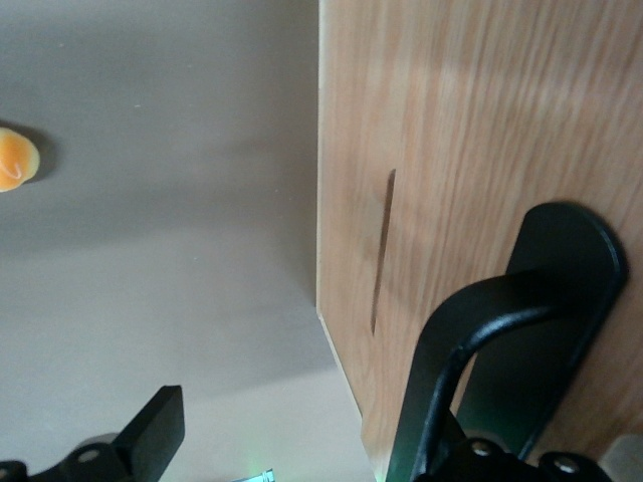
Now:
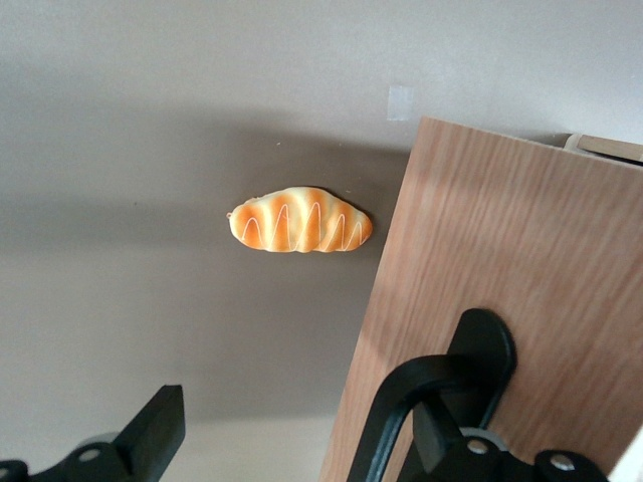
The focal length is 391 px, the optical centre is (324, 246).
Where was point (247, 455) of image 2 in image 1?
[69, 433]
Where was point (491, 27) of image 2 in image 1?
out of view
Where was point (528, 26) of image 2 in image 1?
out of view
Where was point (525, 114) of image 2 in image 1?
out of view
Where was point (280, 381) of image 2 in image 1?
[53, 356]
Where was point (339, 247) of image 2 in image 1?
out of view
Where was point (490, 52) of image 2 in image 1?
out of view
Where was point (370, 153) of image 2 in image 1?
out of view
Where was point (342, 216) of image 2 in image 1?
out of view
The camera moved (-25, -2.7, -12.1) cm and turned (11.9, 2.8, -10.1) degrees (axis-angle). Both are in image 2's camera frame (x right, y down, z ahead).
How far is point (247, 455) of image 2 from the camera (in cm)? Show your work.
Match in image 1: (69, 433)
Lens distortion: small
With the camera's turn undone = (69, 433) rotated by (-11.9, -2.8, 10.1) degrees = (-36, 494)
Disparity in x = -36 - 247 = -283 px
Pixels from centre = -36 - 324 = -360 px
Depth = (focal length * move right - pixels from centre * move ahead) / disparity = (391 * (-25) - (-360) * (-12.1)) / (-283) = (-9775 - 4356) / (-283) = -14131 / (-283) = 49.9 cm
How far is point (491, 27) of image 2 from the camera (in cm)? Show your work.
Match in image 1: out of view, so can't triangulate
Depth: about 35.1 cm
